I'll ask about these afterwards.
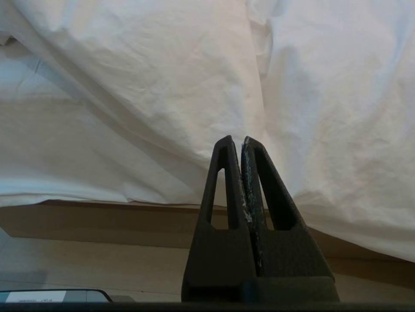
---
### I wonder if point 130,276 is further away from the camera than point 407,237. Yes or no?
yes

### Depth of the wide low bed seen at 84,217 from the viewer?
27.9 inches

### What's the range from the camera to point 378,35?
13.6 inches

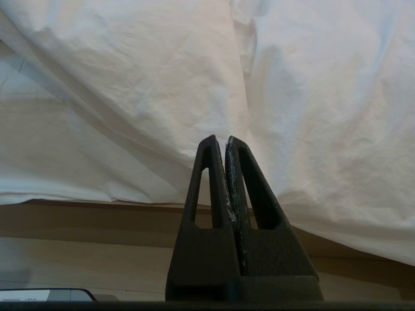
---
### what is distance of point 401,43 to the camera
14.1 inches

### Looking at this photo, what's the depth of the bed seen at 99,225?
28.3 inches

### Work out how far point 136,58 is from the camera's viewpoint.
12.5 inches

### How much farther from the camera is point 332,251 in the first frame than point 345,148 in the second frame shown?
13.7 inches

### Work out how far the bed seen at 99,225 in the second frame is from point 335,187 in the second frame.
23.2 inches

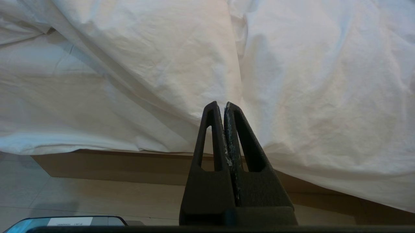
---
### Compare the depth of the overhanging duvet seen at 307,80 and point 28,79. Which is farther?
point 28,79

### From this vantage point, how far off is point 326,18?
14.2 inches

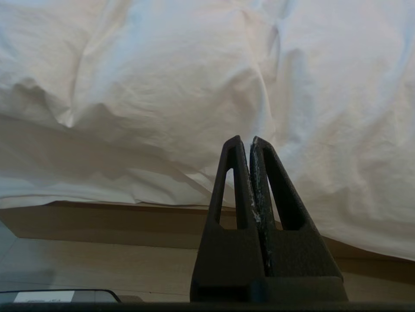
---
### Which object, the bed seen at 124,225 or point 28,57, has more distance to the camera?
the bed seen at 124,225

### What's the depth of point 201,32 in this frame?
12.9 inches

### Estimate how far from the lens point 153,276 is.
29.5 inches

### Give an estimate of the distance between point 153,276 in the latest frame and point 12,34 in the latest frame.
24.2 inches

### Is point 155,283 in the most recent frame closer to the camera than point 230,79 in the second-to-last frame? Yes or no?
no

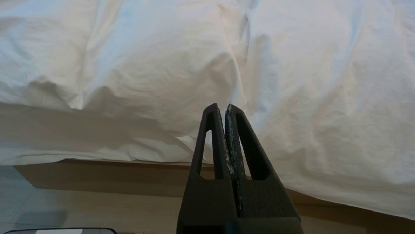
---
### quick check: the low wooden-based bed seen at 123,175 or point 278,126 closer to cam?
point 278,126

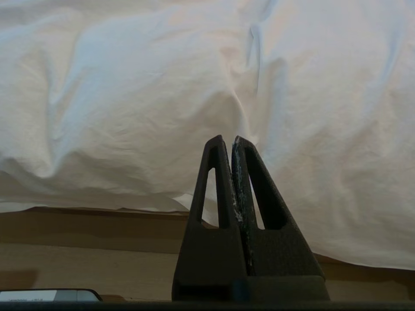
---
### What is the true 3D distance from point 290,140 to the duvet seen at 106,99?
8.9 inches

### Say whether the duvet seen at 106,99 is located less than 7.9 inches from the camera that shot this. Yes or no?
no

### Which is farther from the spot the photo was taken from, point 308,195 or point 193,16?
point 193,16

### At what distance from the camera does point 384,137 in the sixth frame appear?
13.1 inches

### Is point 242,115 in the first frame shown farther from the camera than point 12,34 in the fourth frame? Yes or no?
no

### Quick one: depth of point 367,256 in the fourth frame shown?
26.8 inches

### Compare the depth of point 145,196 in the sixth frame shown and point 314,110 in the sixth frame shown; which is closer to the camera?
point 314,110 in the sixth frame shown

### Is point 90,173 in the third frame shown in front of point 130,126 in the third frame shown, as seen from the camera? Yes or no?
no

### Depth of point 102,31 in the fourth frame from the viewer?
15.6 inches

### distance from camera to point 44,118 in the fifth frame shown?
14.5 inches

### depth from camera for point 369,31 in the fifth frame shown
13.8 inches

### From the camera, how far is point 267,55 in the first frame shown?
13.6 inches

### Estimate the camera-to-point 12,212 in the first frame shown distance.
28.8 inches

